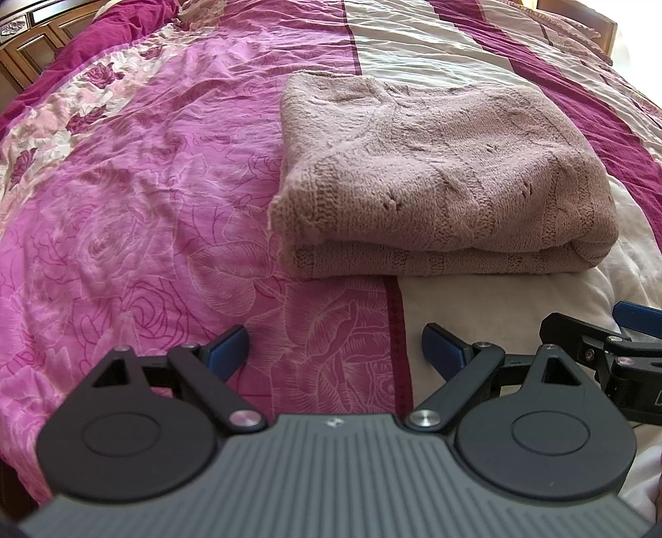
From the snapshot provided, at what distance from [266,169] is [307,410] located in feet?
0.600

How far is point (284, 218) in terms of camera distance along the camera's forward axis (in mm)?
115

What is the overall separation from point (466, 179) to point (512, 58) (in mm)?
586

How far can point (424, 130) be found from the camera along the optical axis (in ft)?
0.598

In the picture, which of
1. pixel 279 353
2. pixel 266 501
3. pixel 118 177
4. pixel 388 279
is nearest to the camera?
pixel 266 501

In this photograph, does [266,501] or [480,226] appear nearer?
[266,501]

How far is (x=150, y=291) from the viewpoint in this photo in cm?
16.4

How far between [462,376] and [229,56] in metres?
0.574

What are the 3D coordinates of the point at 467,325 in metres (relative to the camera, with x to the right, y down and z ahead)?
(0.072, 0.039, 0.154)

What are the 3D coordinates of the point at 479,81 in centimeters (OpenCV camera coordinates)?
(21.4, -25.6, 36.8)

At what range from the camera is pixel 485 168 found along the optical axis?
14.7 centimetres

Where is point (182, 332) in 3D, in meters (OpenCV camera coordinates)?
(-0.084, 0.043, 0.151)

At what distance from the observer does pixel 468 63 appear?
41.7cm

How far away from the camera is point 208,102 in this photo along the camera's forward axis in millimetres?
332

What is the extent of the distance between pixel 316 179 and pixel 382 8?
89.9 centimetres

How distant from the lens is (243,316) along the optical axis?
15.9 cm

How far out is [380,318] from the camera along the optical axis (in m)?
0.161

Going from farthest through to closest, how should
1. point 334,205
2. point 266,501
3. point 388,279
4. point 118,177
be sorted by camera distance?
point 118,177, point 388,279, point 334,205, point 266,501

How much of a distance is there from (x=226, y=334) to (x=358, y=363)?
0.065 m

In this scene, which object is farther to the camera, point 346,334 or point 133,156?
point 133,156

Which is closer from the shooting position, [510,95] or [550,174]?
[550,174]

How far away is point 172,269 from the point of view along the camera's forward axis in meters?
0.173

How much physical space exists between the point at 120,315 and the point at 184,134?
0.212m
